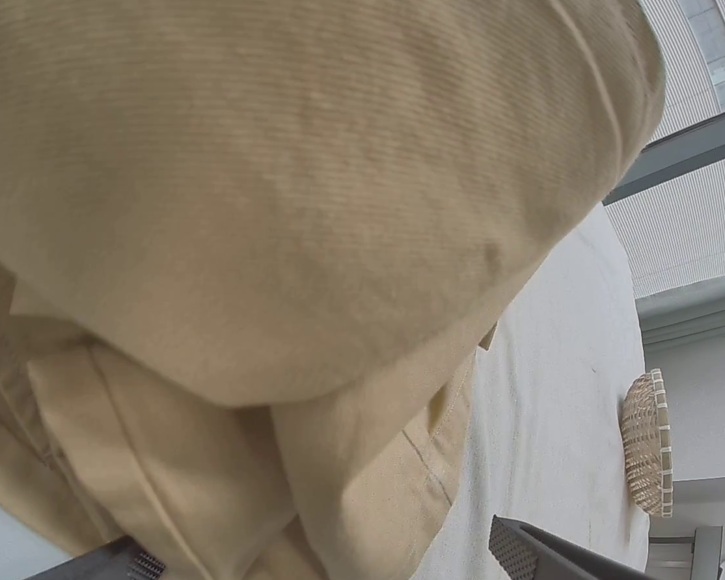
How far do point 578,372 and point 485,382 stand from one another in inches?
9.43

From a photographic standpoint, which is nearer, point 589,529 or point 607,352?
point 589,529

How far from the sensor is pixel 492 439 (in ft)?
0.699

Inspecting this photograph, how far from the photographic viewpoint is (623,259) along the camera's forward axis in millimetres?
1205

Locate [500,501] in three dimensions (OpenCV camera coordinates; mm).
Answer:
(103, 144, 201)

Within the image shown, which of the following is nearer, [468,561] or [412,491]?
[412,491]

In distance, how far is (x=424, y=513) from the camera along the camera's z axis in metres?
0.105

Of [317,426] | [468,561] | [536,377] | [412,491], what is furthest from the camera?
[536,377]

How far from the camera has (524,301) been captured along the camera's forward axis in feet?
1.015

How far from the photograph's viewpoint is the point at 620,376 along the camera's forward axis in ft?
1.833

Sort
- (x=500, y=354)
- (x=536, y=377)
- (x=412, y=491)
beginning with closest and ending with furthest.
(x=412, y=491)
(x=500, y=354)
(x=536, y=377)

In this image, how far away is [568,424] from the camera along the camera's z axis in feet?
1.046

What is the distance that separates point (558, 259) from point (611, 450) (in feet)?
0.982

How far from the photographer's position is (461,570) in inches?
6.06

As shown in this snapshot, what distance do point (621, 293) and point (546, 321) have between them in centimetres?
74.4

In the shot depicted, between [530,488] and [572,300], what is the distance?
0.281m

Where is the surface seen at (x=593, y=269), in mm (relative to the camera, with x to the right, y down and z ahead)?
(445, -55, 598)

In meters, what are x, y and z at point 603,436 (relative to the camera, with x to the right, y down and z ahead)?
(0.353, 0.191, 0.400)

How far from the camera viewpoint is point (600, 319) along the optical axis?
20.77 inches

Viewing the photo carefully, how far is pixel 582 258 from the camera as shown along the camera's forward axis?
1.808 feet

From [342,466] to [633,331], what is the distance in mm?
1182

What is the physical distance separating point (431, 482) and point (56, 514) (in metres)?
0.121

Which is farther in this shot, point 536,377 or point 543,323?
point 543,323
